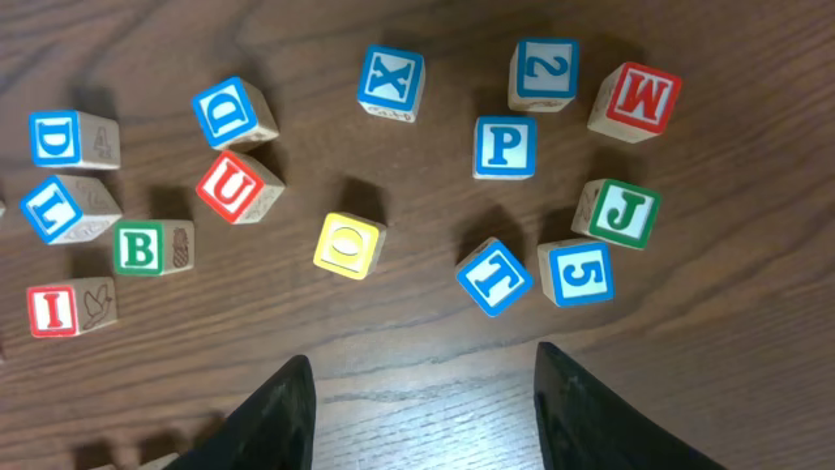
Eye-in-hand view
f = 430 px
(1) Suppose the picture is mirrored top-to-bottom. Is the yellow-faced cube at (352, 236) then to the left or right of the block at (639, 90)?
Solution: left
(2) If the items were numbered upward starting from the bottom of the picture, which of the block at (639, 90) or the green-lettered cube at (616, 214) gets the smaller number?
Solution: the green-lettered cube
(3) Suppose the robot is aiming for the yellow-faced cube at (352, 236) but is positioned above the block at (639, 90) by mistake. To fix this, should it move left or right?
Solution: left
(4) Nudging the green-lettered cube at (616, 214) so it sits further from the image's vertical centre line means moving it which way, right or left?
Solution: right
